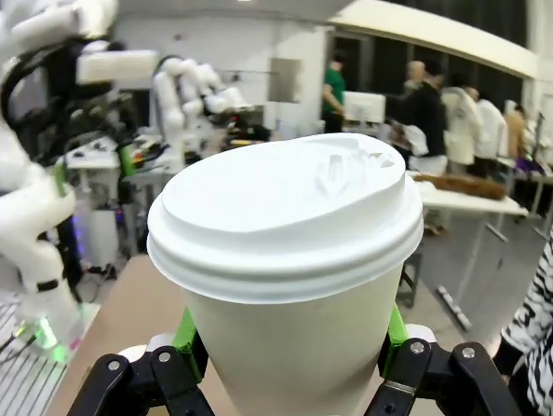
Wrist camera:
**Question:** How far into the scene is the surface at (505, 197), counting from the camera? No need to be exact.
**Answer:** Somewhere near 173 centimeters.

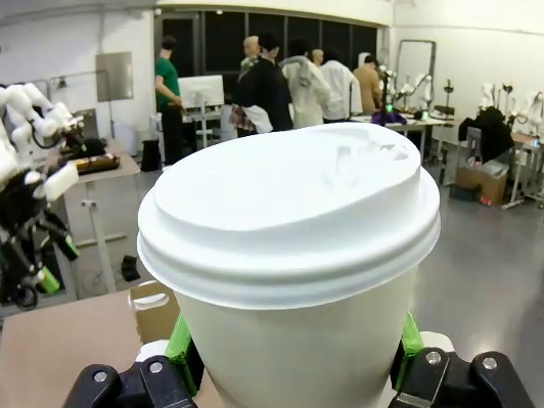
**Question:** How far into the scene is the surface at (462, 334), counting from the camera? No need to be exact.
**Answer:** Somewhere near 199 centimeters.

